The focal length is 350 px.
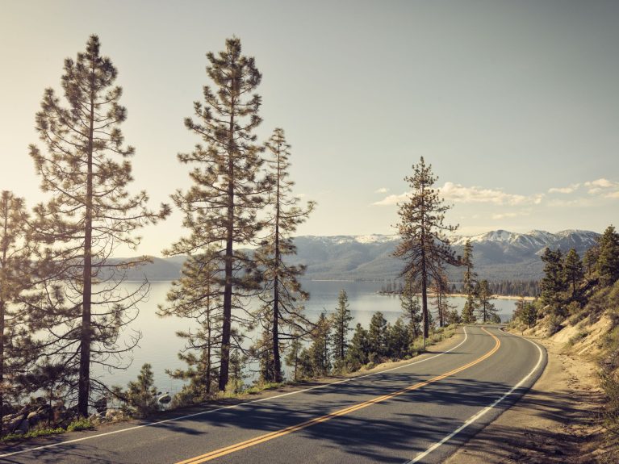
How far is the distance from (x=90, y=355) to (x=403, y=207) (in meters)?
27.2

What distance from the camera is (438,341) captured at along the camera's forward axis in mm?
32485

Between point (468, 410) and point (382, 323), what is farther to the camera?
point (382, 323)

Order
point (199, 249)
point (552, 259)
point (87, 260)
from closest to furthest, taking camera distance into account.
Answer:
point (87, 260) < point (199, 249) < point (552, 259)

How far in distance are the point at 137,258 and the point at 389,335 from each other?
4623 cm

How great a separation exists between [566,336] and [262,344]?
2671cm

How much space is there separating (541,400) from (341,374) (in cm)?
892

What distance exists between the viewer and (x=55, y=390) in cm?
1246

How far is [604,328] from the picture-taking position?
76.3 feet

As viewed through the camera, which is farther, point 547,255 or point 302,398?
point 547,255

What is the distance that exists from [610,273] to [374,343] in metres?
30.5

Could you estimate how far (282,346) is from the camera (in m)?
22.7

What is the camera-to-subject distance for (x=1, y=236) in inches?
684

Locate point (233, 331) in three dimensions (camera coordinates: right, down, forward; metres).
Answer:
(-3.82, 4.99, 17.60)

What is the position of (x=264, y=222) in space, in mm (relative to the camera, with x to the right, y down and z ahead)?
(-2511, -536, 19418)

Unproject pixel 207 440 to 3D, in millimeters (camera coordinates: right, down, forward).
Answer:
(-2473, 5020, 8442)

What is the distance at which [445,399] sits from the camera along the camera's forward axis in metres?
12.4

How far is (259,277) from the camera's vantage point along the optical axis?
18.2 m

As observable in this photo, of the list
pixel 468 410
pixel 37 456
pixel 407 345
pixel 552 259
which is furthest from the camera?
pixel 552 259

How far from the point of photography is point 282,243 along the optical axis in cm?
2144

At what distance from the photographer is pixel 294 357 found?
5418 cm

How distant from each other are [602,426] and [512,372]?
29.5ft
